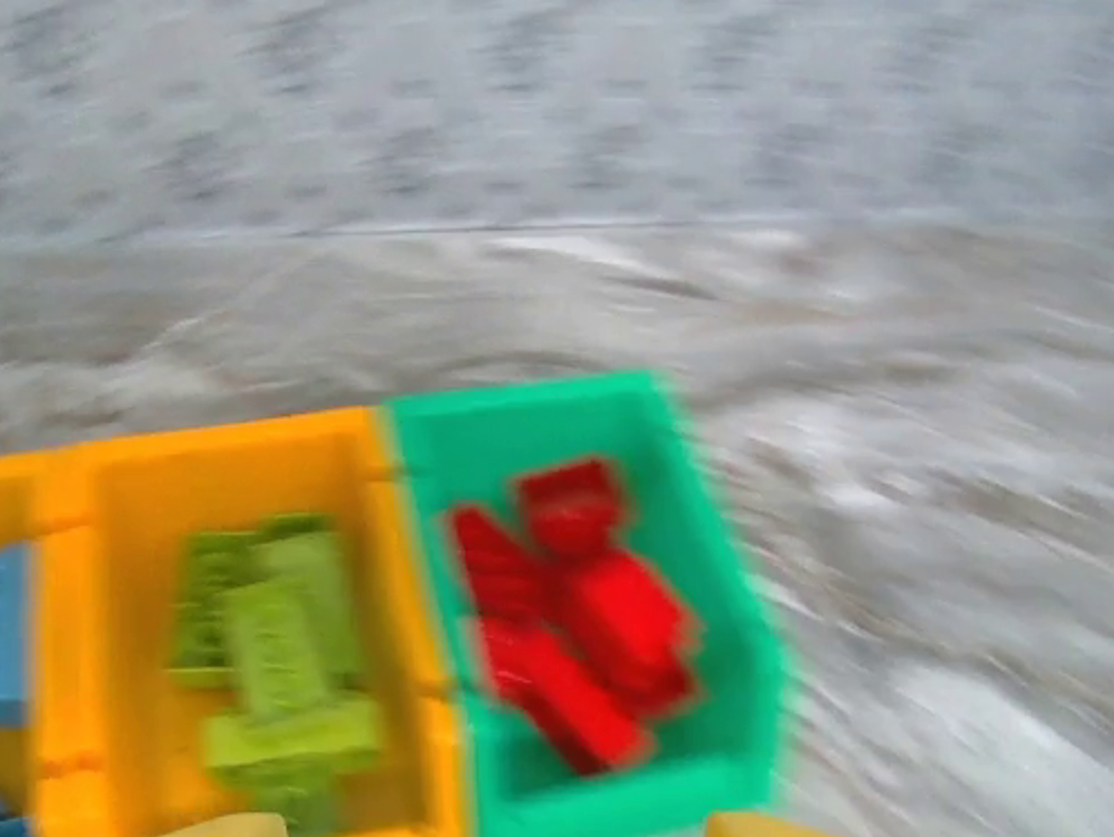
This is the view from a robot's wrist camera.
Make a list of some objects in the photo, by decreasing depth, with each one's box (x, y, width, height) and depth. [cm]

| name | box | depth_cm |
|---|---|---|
| red toy brick | [517, 459, 109, 98] | 39.3 |
| lime green toy brick | [257, 512, 76, 30] | 37.9 |
| red toy brick | [450, 506, 96, 114] | 37.8 |
| lime green toy brick | [170, 533, 87, 156] | 36.9 |
| lime green toy brick | [257, 530, 105, 157] | 36.1 |
| red toy brick | [521, 629, 132, 145] | 34.2 |
| red toy brick | [555, 548, 141, 144] | 33.9 |
| lime green toy brick | [221, 577, 112, 144] | 33.3 |
| lime green toy brick | [204, 692, 179, 94] | 32.6 |

